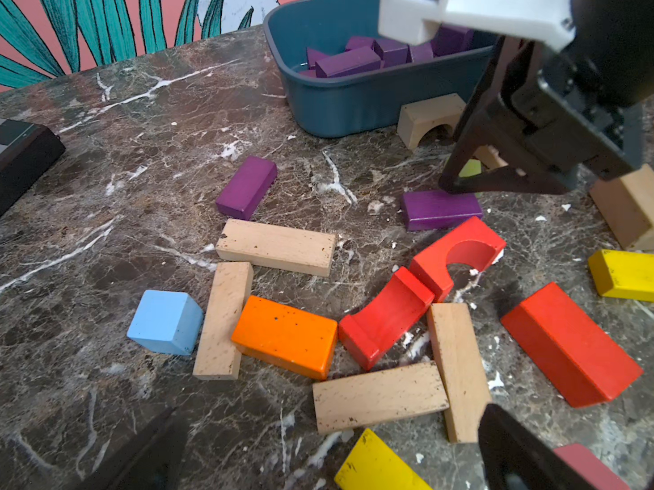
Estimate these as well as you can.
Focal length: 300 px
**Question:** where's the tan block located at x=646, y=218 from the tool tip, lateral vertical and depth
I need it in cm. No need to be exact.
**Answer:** right 23; up 1; forward 14

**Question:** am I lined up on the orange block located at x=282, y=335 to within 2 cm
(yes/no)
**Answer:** no

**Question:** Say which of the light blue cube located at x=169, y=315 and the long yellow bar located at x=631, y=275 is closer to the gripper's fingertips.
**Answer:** light blue cube

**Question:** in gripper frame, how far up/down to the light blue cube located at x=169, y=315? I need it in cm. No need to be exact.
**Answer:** down 3

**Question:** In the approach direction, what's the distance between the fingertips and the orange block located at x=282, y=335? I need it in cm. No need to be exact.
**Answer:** 8

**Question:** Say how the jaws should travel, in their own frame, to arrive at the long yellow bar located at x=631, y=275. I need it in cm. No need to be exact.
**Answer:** right 21; down 2; forward 11

